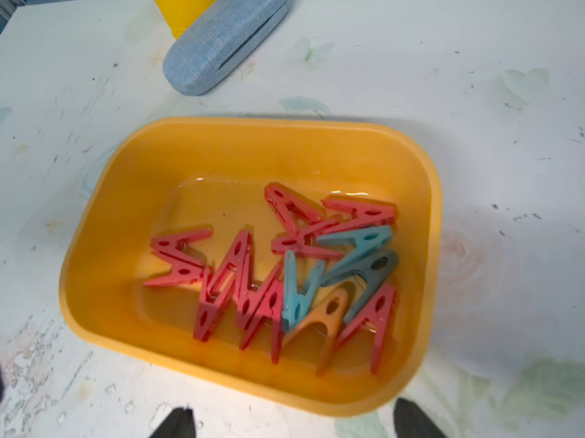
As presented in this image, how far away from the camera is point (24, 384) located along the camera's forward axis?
267mm

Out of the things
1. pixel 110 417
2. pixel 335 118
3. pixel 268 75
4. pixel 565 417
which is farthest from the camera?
pixel 268 75

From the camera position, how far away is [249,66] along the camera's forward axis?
1.172ft

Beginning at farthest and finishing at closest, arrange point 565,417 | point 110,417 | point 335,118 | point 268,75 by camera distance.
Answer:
1. point 268,75
2. point 335,118
3. point 110,417
4. point 565,417

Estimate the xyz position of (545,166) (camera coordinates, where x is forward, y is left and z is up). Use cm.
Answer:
(24.4, -19.1, 3.6)

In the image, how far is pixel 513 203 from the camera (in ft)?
0.782

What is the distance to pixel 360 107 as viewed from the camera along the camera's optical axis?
11.93 inches

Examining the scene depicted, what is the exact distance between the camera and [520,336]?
20.4cm

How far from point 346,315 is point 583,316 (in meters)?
0.150

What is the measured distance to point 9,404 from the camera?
10.35 inches

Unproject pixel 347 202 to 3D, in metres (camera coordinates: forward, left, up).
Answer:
(0.255, -0.044, 0.011)

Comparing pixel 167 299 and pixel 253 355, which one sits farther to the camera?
pixel 167 299

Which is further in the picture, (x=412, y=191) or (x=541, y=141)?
(x=541, y=141)

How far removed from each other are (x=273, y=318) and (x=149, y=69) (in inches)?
13.32

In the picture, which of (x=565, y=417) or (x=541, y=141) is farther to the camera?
(x=541, y=141)

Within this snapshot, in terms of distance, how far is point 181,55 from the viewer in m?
0.334

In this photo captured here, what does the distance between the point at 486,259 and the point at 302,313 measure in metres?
0.137

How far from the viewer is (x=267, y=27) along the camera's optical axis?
35.4 cm

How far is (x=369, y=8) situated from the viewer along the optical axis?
351 mm

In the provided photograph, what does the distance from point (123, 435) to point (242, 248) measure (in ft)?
0.538

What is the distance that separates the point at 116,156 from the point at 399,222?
23.0cm

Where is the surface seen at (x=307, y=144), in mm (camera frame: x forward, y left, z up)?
(238, -11, 51)

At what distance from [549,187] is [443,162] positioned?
7.3 cm
